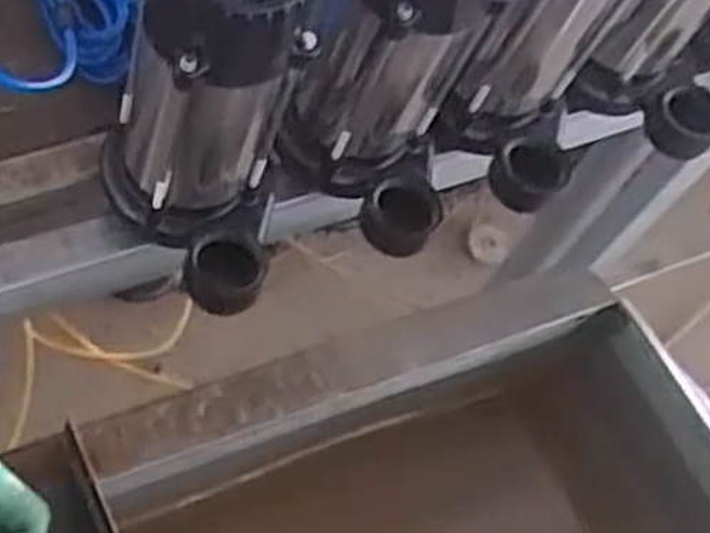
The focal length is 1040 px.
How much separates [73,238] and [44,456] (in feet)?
0.538

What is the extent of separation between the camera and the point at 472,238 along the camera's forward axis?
1.783 metres

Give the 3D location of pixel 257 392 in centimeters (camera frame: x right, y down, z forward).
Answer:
(-6.6, 8.5, 69.7)

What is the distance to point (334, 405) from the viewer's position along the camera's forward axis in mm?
728

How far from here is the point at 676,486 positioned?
0.818 meters

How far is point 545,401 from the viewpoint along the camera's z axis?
828mm

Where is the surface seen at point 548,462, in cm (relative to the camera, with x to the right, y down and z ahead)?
(14.4, 15.1, 82.6)

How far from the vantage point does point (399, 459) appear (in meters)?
0.824

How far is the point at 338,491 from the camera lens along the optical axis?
0.817 meters

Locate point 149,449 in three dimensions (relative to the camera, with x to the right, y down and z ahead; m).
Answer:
(-0.131, 0.118, 0.654)

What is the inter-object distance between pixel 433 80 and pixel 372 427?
26.5 cm

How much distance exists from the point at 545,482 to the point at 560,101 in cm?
29.5

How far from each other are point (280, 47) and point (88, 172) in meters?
0.223

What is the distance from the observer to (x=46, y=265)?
702 mm

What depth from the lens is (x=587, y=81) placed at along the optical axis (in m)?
0.898

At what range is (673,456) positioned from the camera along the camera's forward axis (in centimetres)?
81.7
